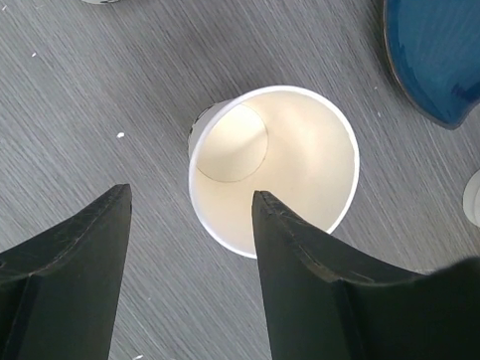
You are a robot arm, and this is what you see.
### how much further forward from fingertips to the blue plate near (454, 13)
Roughly 190 mm.

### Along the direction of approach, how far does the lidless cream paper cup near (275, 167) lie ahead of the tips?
Roughly 90 mm.

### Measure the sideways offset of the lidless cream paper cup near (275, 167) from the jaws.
59 mm right.

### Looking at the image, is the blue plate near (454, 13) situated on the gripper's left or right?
Right.

